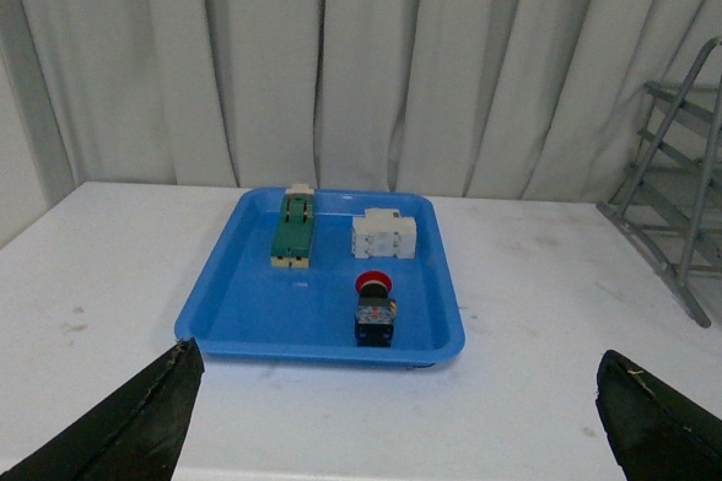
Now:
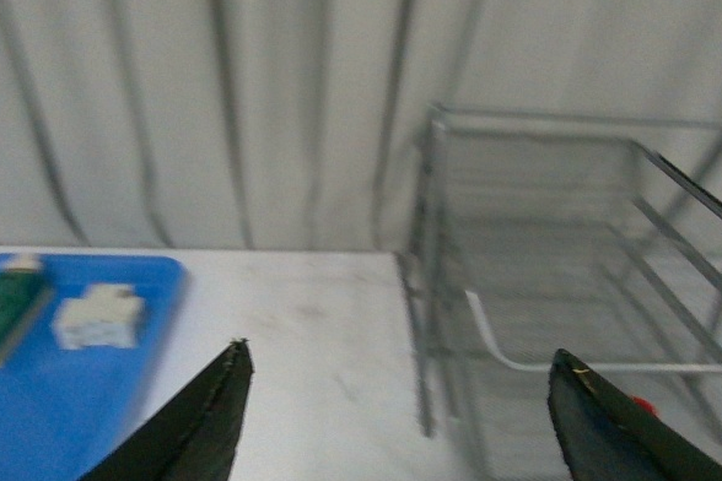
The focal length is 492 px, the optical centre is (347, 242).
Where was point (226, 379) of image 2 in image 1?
on the gripper
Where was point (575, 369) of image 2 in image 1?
on the gripper
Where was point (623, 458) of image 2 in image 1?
on the gripper
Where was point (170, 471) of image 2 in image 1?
on the gripper
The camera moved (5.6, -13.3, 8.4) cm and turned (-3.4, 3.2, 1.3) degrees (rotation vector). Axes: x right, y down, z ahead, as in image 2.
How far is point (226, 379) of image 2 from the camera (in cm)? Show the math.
Same point in image 1: it moves with the camera, so can't triangulate
Depth ≈ 8.4 cm
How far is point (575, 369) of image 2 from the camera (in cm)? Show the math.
Same point in image 1: it moves with the camera, so can't triangulate
Depth ≈ 8.9 cm
